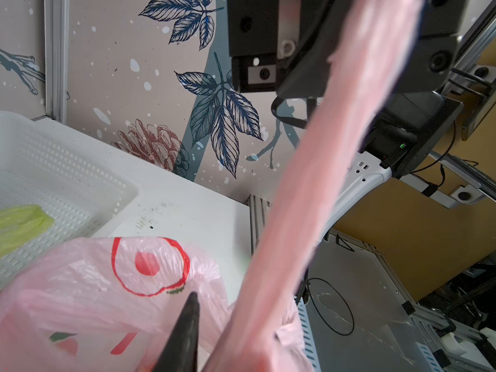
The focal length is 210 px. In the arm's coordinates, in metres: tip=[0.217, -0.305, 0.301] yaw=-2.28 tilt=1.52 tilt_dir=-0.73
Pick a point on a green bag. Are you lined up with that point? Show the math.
Green bag: pixel (5, 229)
Spot straight below the gripper: (220, 300)
Error right in the picture ≈ -0.159 m
Error up in the picture ≈ 0.076 m
Picture right, in the arm's axes = (cos(yaw), sin(yaw)) = (cos(-2.28), sin(-2.28)) = (-0.651, -0.759)
Picture up, in the arm's axes = (-sin(yaw), cos(yaw)) = (0.759, -0.651)
Move = error right · picture right + error up · picture up = -0.159 · (-0.651, -0.759) + 0.076 · (0.759, -0.651) = (0.161, 0.071) m
New position = tip + move = (0.217, -0.305) + (0.161, 0.071) = (0.378, -0.234) m
Distance to move = √(0.161² + 0.071²) = 0.176 m
Lined up (within 0.02 m)? 0.176 ≥ 0.02, so no
